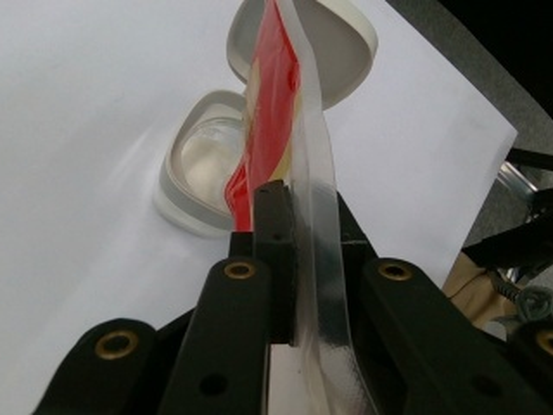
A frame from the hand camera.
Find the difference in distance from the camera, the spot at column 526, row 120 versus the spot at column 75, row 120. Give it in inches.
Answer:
42.7 inches
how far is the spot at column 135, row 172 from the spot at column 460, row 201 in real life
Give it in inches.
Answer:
13.3 inches
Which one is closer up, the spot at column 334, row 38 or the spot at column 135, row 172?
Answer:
the spot at column 334, row 38
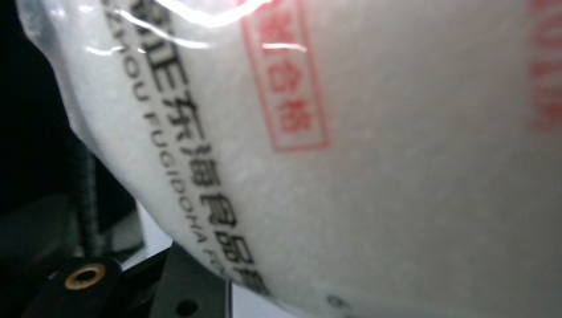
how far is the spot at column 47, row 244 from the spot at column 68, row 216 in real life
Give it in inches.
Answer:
1.1 inches
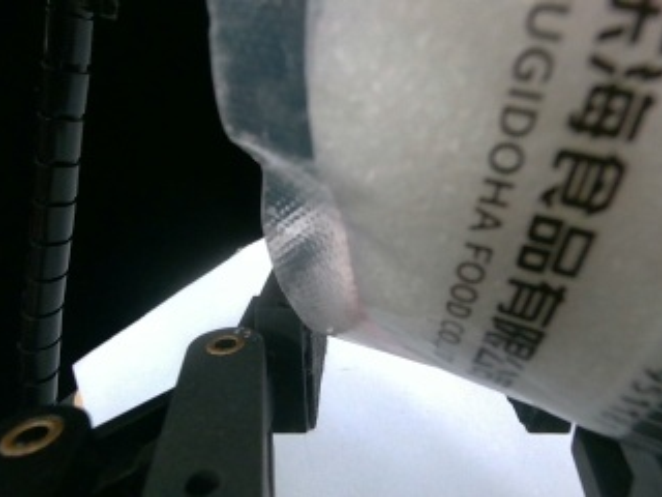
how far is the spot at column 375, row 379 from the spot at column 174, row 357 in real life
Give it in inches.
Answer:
6.5 inches
